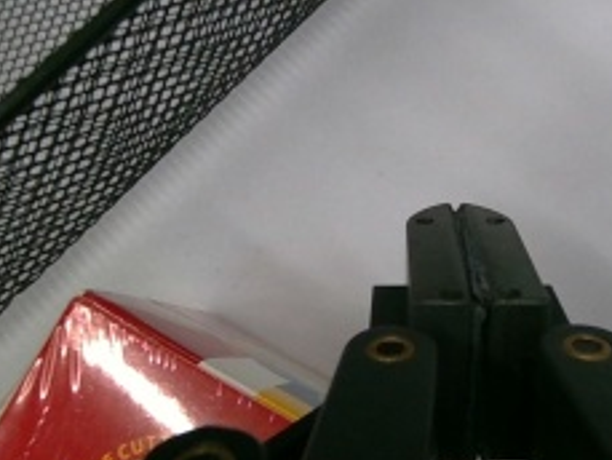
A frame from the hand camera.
Q1. From this vantage point, how far off is the spot at pixel (525, 199)?
a) 14.3 centimetres
b) 9.6 centimetres
A1. a

Q2. What's the depth of the spot at pixel (54, 175) in this frame?
a) 13.2 centimetres
b) 8.2 centimetres
A2. a

Q3. Please give distance of the spot at pixel (145, 383) from the spot at pixel (137, 442).
A3. 0.9 centimetres.

Q4. What distance is the spot at pixel (517, 207) from the camera at?
a) 14.3 centimetres
b) 8.6 centimetres
A4. a

Q5. What's the depth of the spot at pixel (156, 231) in this frame?
a) 6.5 centimetres
b) 10.3 centimetres
c) 16.4 centimetres
A5. c

